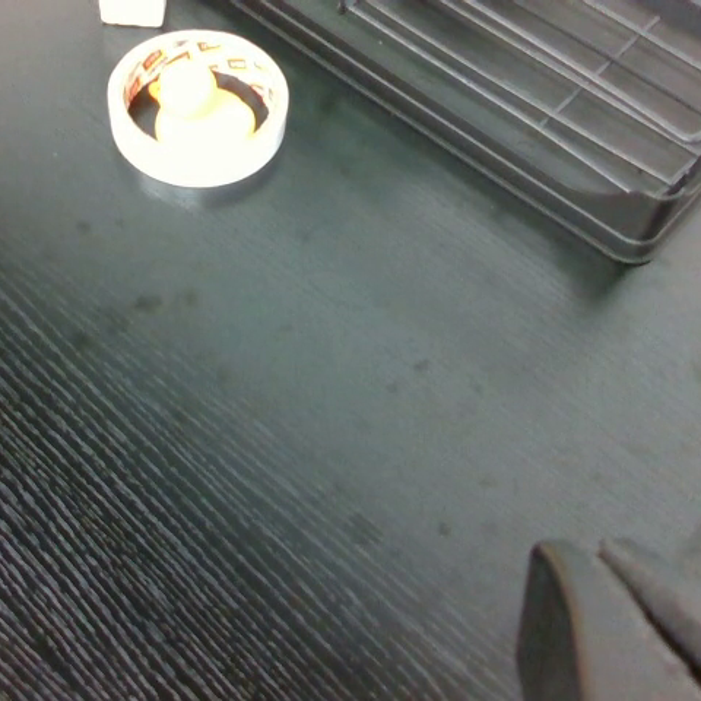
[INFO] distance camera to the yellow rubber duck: 44.0 centimeters
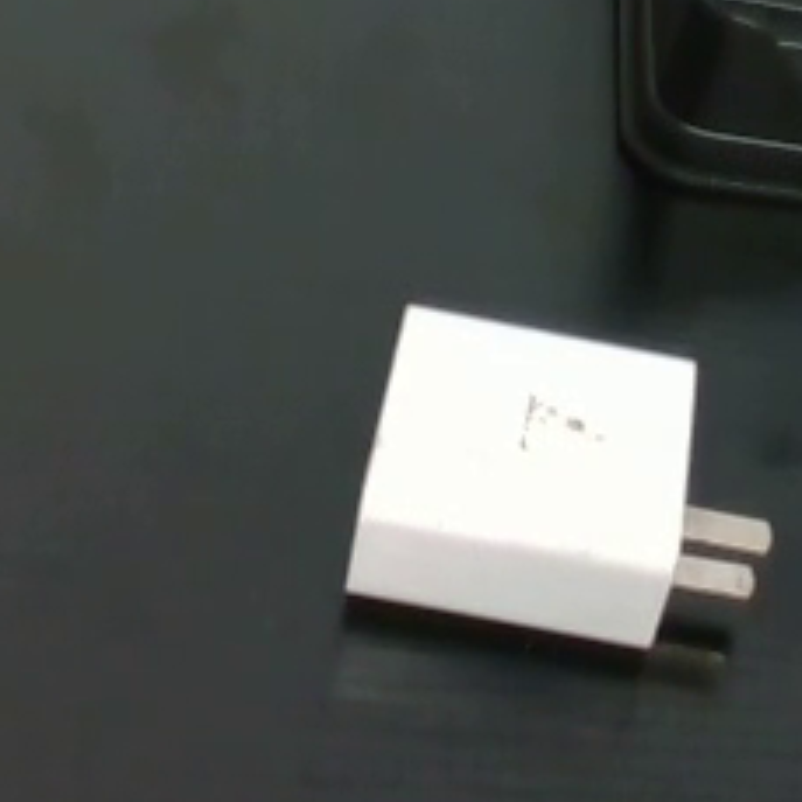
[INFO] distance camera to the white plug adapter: 34.7 centimeters
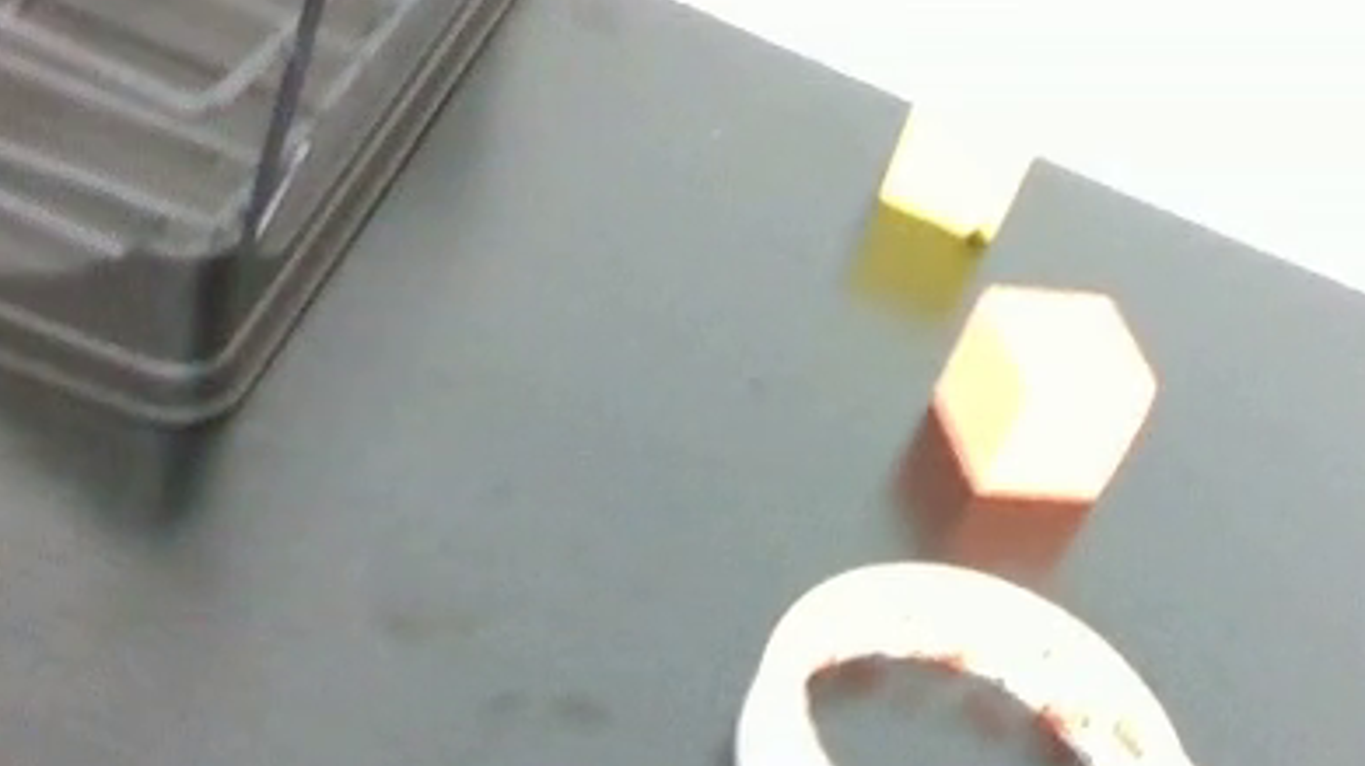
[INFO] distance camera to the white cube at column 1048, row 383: 52.5 centimeters
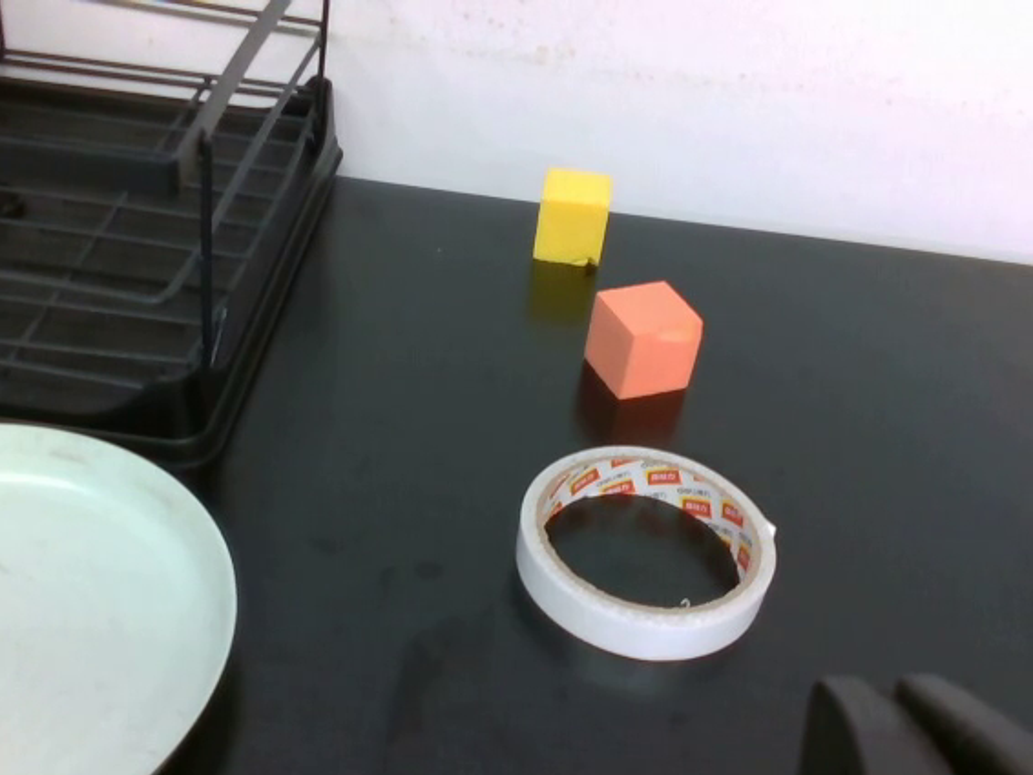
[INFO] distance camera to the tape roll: 38.9 centimeters
